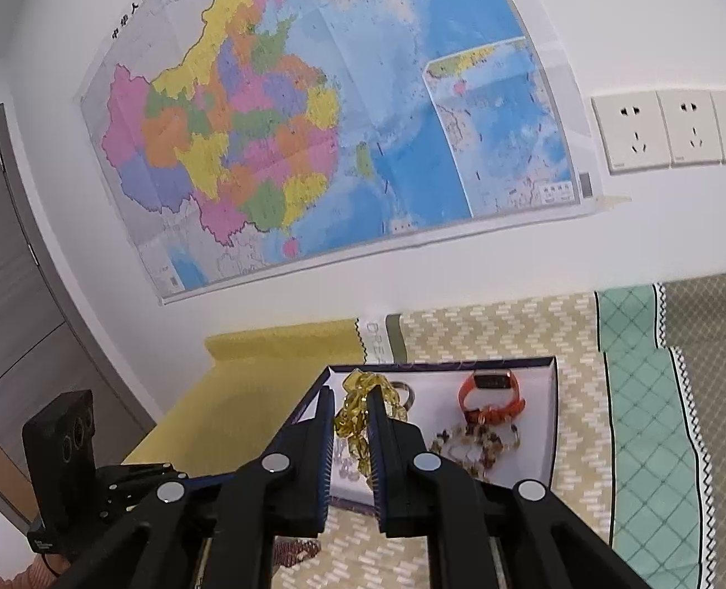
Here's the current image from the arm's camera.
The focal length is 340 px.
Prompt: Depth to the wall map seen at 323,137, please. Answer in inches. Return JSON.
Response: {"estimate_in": 16.0}

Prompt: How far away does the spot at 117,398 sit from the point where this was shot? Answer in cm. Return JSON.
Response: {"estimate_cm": 121.8}

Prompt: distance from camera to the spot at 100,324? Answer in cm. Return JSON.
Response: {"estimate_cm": 119.7}

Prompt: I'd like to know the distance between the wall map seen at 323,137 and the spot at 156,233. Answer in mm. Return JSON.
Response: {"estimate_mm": 496}

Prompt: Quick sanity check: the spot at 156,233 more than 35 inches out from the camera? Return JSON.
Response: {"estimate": false}

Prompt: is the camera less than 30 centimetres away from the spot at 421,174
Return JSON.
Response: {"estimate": false}

